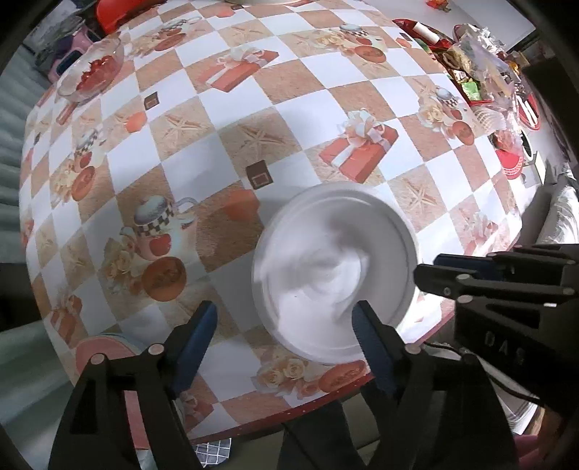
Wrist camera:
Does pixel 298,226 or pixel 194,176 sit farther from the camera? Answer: Pixel 194,176.
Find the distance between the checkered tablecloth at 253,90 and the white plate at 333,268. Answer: 0.199 metres.
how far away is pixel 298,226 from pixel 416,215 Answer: 0.136 metres.
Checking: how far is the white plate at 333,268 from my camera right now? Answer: 0.187 metres.
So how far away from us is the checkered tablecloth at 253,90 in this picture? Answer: 0.196 metres.
